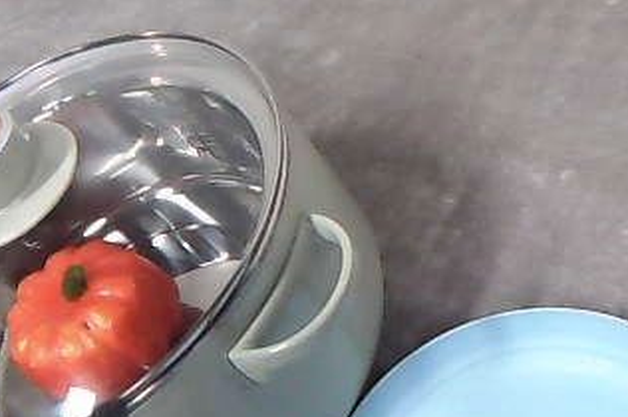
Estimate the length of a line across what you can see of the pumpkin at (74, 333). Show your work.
Real span ≈ 7.6 cm
Endpoints: (26, 374), (156, 266)
Span in pixels = √((156 - 26)² + (374 - 266)²) = 169 px
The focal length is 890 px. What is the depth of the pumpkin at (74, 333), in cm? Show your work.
Distance from the camera = focal length × real span / span in pixels = 890 × 7.6 / 169 = 40.0 cm
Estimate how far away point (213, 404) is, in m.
0.36
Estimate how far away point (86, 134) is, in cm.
48.2
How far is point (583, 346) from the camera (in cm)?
42.8
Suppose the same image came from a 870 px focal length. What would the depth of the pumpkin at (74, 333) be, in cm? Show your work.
Distance from the camera = focal length × real span / span in pixels = 870 × 7.6 / 169 = 39.1 cm
